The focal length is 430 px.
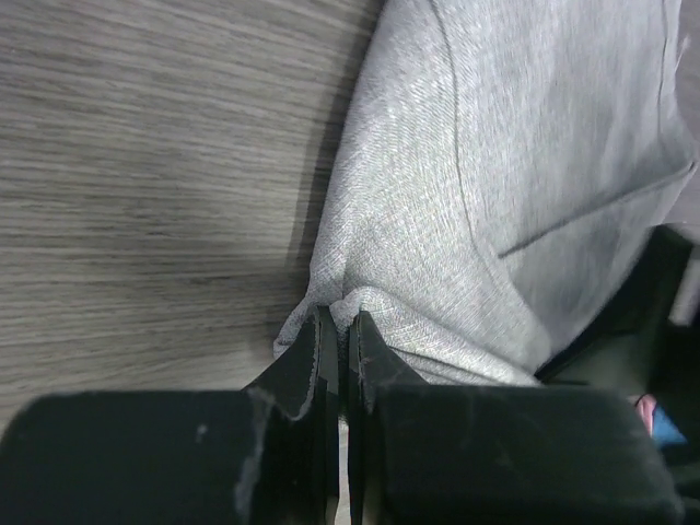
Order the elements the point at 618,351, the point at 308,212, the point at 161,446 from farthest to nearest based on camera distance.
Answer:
1. the point at 618,351
2. the point at 308,212
3. the point at 161,446

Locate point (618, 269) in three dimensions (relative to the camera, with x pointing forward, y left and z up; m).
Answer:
(0.253, -0.159, -0.003)

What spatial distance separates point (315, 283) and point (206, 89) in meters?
0.07

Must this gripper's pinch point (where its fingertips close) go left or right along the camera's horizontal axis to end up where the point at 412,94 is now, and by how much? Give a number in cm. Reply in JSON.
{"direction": "right", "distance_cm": 2.5}

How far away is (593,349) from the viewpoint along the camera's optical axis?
0.710 ft

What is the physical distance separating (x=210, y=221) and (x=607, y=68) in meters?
0.21

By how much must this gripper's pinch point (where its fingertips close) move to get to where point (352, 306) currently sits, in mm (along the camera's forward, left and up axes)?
(-7, -4, 4)

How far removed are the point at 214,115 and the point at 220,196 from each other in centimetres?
2.3

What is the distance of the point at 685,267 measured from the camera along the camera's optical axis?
0.19 metres

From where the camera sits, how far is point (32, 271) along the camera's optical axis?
108mm

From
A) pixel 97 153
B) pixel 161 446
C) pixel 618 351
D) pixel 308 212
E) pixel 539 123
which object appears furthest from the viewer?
pixel 618 351

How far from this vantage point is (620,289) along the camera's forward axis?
21.7cm

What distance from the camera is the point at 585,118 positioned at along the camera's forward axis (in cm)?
21.6

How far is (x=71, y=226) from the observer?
4.36 inches

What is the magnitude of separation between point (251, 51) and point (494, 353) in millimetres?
169

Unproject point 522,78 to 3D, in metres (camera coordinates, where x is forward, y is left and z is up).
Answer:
(0.181, -0.073, 0.079)

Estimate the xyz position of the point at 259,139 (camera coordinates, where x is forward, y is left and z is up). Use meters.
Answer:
(0.132, 0.028, 0.039)

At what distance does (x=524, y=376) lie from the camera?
0.22m

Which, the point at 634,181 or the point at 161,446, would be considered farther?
the point at 634,181

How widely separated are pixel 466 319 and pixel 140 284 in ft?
0.44

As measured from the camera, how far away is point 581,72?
0.21 metres

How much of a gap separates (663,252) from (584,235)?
0.04 m

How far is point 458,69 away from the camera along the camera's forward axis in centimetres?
15.7

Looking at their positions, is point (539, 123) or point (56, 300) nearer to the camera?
point (56, 300)

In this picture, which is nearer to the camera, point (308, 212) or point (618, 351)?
point (308, 212)

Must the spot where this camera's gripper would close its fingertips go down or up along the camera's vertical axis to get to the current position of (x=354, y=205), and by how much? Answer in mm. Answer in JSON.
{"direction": "up", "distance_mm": 38}

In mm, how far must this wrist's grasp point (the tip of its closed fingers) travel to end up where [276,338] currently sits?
25
